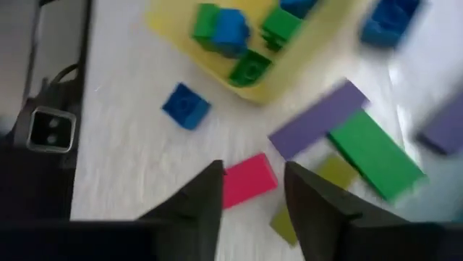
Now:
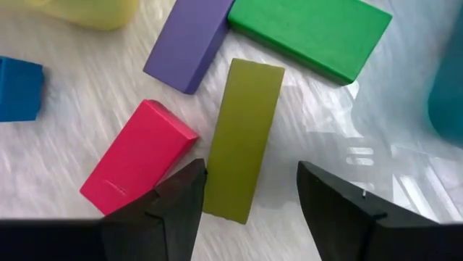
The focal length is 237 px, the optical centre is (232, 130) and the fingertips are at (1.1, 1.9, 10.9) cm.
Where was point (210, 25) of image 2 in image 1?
[317, 130]
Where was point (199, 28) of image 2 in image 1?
[310, 130]
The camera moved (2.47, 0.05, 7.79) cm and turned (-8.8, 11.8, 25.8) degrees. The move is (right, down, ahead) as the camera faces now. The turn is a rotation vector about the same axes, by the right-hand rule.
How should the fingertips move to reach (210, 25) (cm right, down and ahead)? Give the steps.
Match in image 1: (317, 130)
Lens distortion: small
Without the rotation = (317, 130) rotated by (8.8, -11.8, -25.8) degrees = (252, 70)
Shift in y = 70 - 25 = 45 px
Pixels from centre = 70 - 130 = -60 px
Depth = (focal length × move down - pixels from centre × move ahead) / shift = (237 × 0.05 - (-60) × 7.79) / 45 = (11.85 - (-467.4)) / 45 = 479.25 / 45 = 10.7 cm
Right of the camera = (x - centre x) × depth / focal length = (210 - 232) × 10.7 / 237 = -1.0 cm
Down from the camera = (y - centre y) × depth / focal length = (25 - 130) × 10.7 / 237 = -4.7 cm
From the fingertips = (right, down, depth) - fingertips = (-1.0, -4.7, 10.7) - (1.1, 1.9, 10.9) = (-2.1, -6.6, -0.2) cm
Between the fingers? no
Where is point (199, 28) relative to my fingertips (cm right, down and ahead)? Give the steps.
Match in image 1: (310, 130)
Lens distortion: small
Without the rotation = (310, 130) rotated by (8.8, -11.8, -25.8) degrees = (246, 72)
Shift in x = 246 - 199 = 47 px
Pixels from centre = 246 - 232 = 14 px
Depth = (focal length × move right - pixels from centre × move ahead) / shift = (237 × 2.47 - 14 × 7.79) / 47 = (585.39 - 109.06) / 47 = 476.33 / 47 = 10.1 cm
Right of the camera = (x - centre x) × depth / focal length = (199 - 232) × 10.1 / 237 = -1.4 cm
Down from the camera = (y - centre y) × depth / focal length = (28 - 130) × 10.1 / 237 = -4.3 cm
From the fingertips = (right, down, depth) - fingertips = (-1.4, -4.3, 10.1) - (1.1, 1.9, 10.9) = (-2.5, -6.2, -0.8) cm
Between the fingers? no
